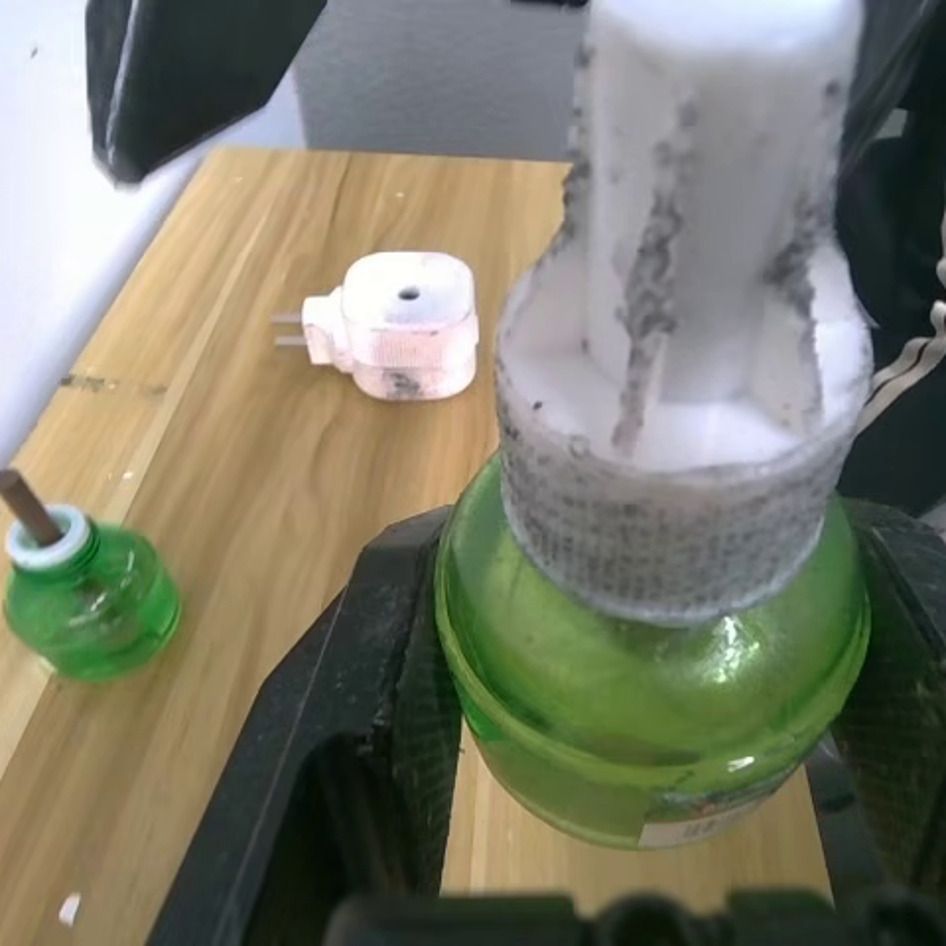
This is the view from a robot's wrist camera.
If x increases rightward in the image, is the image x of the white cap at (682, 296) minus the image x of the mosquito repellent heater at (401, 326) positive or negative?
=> positive
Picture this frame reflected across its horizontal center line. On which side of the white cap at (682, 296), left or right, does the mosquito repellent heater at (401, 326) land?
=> left
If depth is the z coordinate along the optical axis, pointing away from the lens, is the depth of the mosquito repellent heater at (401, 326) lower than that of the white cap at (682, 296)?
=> no
